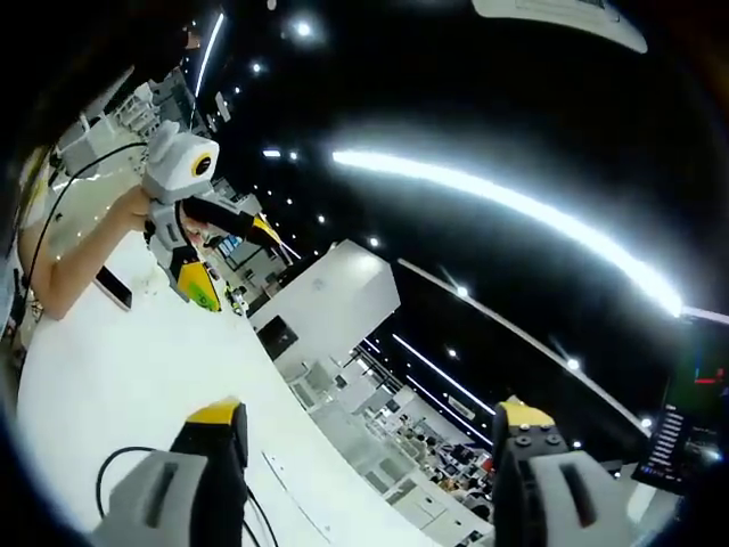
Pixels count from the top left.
From this vantage point, how far off is point <376, 225>? Tell me briefly. Somewhere near 3.64 meters.
the depth at point <464, 353>? Tell me briefly. 4.24 meters, roughly.
Give me the depth of point <330, 111>. Tell me briefly. Its depth is about 2.59 meters.
Which of these is closer to the viewer: point <312, 463> or point <524, 267>? Tell me briefly. Point <312, 463>, by the look of it.
Find the difference in distance from the camera, point <316, 392> versus point <562, 204>. Tell me briefly. Looks like 1.07 meters.
how far apart point <376, 225> and point <562, 204>
Tell me briefly. 2.68 meters
